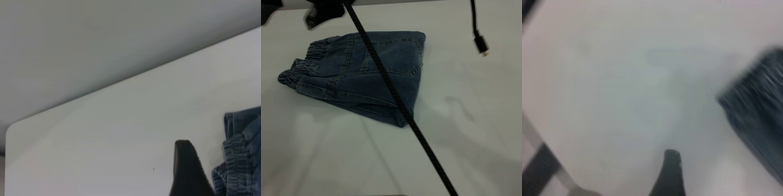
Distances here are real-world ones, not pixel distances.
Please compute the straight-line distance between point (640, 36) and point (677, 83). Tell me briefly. Going straight from point (640, 36) to point (677, 83) covers 10.7 cm.
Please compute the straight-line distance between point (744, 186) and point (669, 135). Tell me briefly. Going straight from point (744, 186) to point (669, 135) covers 10.7 cm.
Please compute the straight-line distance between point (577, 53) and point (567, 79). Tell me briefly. Going straight from point (577, 53) to point (567, 79) covers 5.1 cm.
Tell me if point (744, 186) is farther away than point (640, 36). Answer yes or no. No.
